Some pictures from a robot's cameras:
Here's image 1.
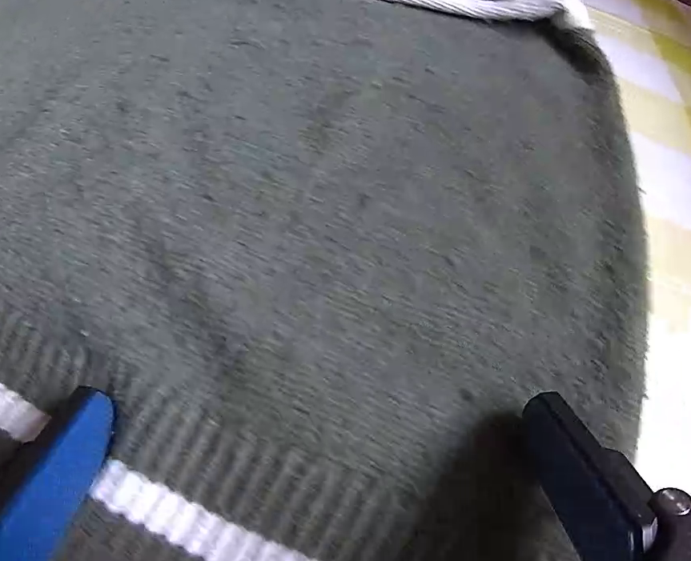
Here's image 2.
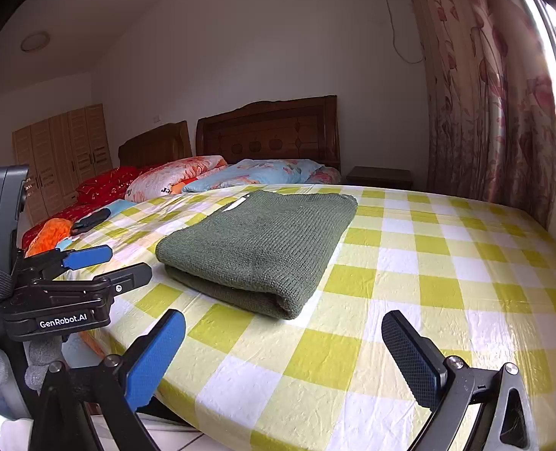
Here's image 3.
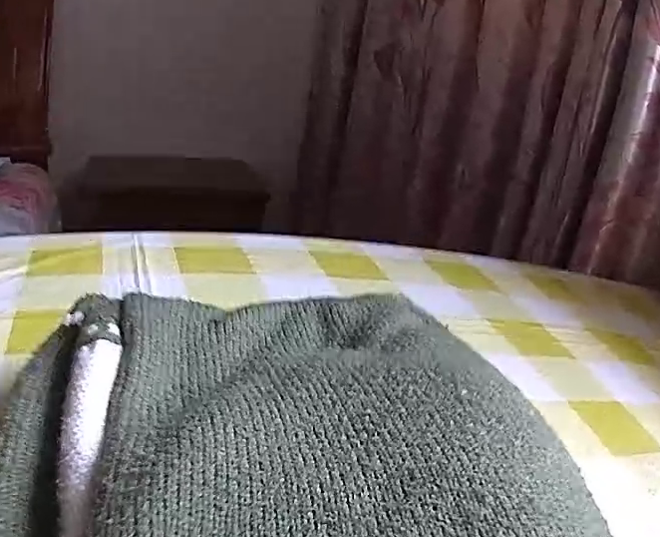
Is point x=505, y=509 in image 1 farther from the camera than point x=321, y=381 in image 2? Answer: no
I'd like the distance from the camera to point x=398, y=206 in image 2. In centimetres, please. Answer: 44.4 centimeters
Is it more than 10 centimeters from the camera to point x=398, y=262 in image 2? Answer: yes
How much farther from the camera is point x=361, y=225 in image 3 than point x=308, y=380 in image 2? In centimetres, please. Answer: 128.0 centimeters
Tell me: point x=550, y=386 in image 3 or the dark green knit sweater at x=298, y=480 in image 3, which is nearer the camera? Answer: the dark green knit sweater at x=298, y=480 in image 3
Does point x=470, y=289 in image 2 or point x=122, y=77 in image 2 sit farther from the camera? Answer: point x=122, y=77 in image 2
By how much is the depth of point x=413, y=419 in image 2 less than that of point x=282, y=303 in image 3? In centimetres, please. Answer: 18.3 centimeters
